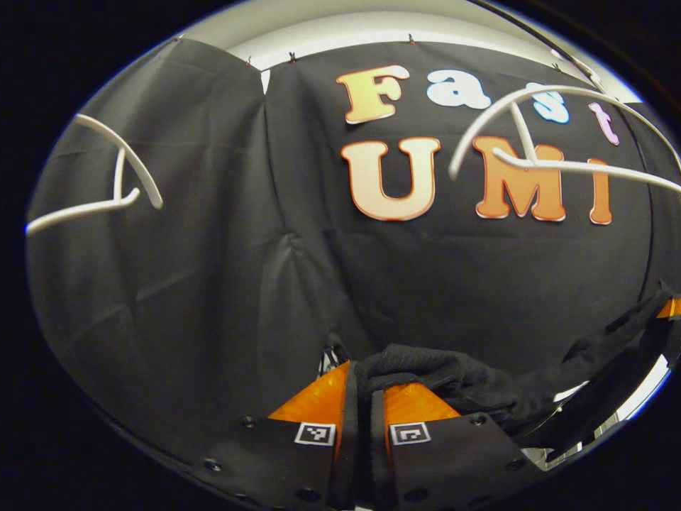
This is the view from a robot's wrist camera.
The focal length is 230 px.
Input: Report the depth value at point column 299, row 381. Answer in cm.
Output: 77.0
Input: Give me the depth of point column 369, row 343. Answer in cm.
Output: 93.1
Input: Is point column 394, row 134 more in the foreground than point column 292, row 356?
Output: yes
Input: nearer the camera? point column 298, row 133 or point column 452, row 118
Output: point column 452, row 118
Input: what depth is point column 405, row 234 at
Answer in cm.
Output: 73.1
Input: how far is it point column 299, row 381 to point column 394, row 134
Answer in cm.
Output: 109.0
